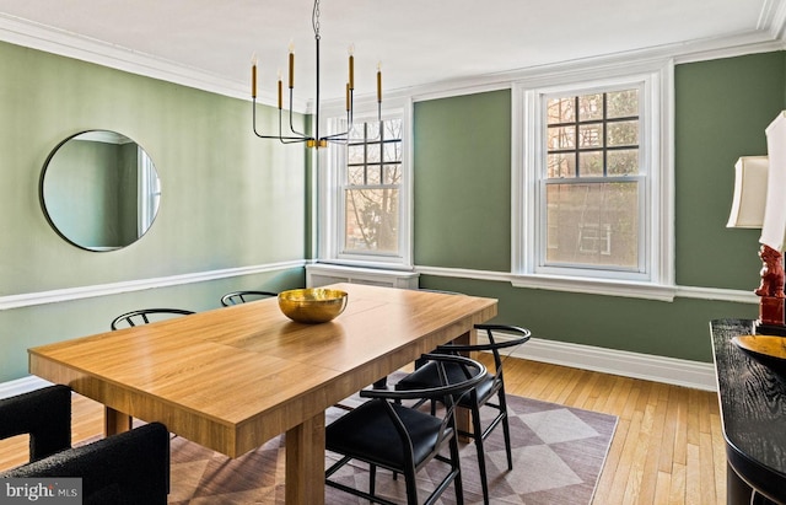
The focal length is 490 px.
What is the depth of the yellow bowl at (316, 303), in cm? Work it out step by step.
Opposite edges: (277, 300), (347, 300)
Real size ≈ 32.7 cm
Apparent size = 347 − 277 = 70 px
Distance from the camera = focal length × real size ÷ apparent size = 490 × 32.7 ÷ 70 = 228.9 cm
